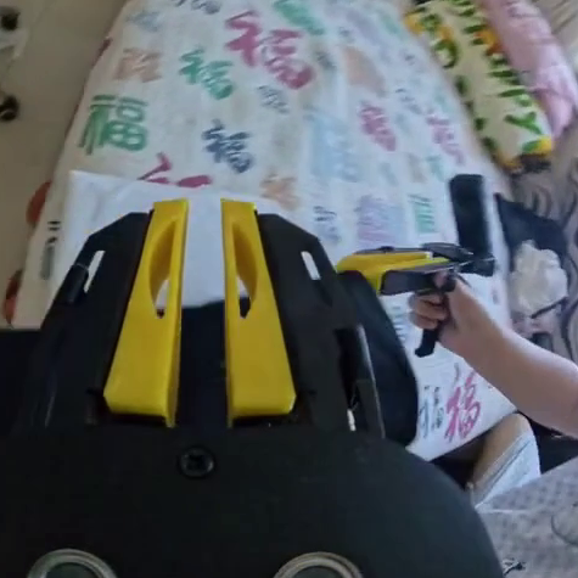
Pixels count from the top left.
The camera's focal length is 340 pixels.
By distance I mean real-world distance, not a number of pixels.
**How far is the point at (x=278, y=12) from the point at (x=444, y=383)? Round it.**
It's about 0.96 metres.

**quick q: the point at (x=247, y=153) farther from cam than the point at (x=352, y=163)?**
No.

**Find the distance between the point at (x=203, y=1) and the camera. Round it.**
I'd estimate 0.52 metres.

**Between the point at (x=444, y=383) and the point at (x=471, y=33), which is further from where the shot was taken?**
That's the point at (x=471, y=33).

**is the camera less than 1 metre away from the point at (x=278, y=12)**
Yes.

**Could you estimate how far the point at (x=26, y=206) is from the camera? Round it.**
Depth: 0.52 metres.

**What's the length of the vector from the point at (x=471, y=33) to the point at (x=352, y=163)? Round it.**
1.28 metres

